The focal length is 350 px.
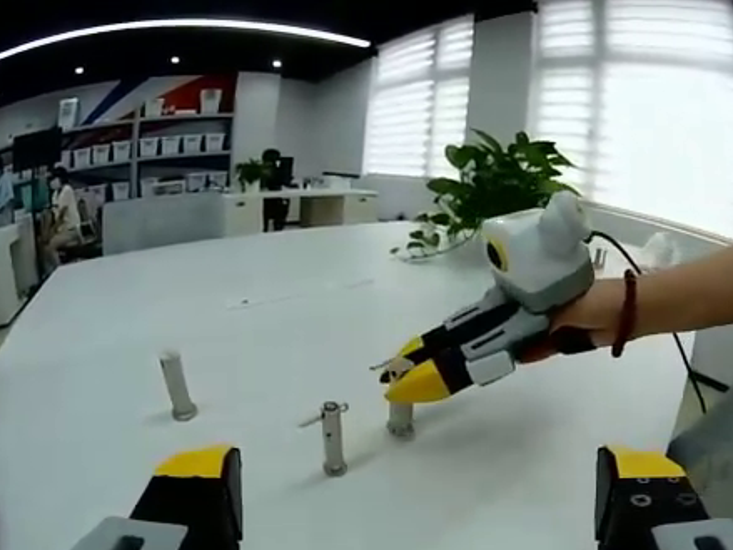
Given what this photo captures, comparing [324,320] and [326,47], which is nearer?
[324,320]

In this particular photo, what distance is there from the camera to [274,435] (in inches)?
10.95

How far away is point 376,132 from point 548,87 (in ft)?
7.439

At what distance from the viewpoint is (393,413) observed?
0.279 m

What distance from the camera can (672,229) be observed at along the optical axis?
158.5 centimetres

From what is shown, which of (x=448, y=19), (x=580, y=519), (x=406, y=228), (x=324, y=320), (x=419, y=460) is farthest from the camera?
(x=448, y=19)

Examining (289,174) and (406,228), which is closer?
(406,228)

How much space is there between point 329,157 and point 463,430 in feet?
16.640

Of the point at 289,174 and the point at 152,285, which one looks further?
the point at 289,174

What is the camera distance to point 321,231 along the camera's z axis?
1.205 metres

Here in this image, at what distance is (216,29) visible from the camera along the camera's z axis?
11.597 ft

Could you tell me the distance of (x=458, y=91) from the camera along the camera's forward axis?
300.0 cm

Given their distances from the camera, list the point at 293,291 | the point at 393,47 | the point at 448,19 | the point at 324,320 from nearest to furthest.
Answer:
the point at 324,320 < the point at 293,291 < the point at 448,19 < the point at 393,47

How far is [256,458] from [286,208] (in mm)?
3942

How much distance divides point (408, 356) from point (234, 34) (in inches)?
205.75

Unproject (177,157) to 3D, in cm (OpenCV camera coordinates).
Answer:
(-262.8, -161.7, 419.6)

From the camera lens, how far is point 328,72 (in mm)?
4859

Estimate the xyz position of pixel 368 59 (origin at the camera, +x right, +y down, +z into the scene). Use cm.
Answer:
(-6.4, -284.9, 407.1)

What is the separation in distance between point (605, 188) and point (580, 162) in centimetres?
26.2

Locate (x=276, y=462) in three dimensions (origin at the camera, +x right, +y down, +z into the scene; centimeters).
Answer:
(-7.6, 14.6, 24.8)

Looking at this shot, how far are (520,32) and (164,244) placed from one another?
2977 millimetres

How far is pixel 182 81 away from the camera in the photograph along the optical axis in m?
4.104

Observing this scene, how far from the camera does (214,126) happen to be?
4400 mm
